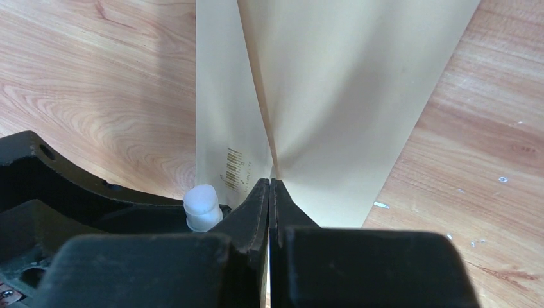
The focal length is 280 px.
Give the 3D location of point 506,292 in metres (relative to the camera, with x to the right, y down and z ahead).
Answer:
(0.128, 0.076, 0.147)

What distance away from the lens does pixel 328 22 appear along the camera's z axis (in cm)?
11.4

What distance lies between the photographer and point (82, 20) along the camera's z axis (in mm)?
158

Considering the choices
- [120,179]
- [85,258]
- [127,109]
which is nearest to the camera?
[85,258]

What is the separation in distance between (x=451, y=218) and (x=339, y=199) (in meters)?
0.056

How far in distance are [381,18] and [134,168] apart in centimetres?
19.0

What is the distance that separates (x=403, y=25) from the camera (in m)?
0.105

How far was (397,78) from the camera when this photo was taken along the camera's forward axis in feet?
0.374

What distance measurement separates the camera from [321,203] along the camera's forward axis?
16.0 cm

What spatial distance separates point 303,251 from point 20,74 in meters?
0.263

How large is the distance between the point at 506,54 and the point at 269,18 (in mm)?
92

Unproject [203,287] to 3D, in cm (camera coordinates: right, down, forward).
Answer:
(-0.7, 1.5, 3.0)

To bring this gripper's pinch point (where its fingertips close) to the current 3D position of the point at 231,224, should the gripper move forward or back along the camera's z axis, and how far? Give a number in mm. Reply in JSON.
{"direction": "back", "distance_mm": 64}

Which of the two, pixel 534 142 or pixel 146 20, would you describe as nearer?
pixel 534 142

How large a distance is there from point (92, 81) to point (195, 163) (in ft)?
0.284

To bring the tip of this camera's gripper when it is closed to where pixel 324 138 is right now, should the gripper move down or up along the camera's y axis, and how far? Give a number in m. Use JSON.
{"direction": "up", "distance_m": 0.025}

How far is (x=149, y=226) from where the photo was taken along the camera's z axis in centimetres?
14.5

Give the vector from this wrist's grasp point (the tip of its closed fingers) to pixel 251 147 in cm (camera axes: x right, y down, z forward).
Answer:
(-0.4, -2.1, 0.8)

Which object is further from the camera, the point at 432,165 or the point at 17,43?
the point at 17,43

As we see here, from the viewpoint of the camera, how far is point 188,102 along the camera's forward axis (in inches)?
6.30

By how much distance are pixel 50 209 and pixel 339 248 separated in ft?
0.302

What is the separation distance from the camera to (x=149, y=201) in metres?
0.143

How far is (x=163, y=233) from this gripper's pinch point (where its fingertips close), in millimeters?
60

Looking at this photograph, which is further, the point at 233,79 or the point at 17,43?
the point at 17,43

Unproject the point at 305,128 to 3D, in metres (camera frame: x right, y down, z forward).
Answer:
(0.018, -0.012, 0.140)

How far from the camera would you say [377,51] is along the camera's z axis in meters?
0.112

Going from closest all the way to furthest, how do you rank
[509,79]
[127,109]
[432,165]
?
[509,79], [432,165], [127,109]
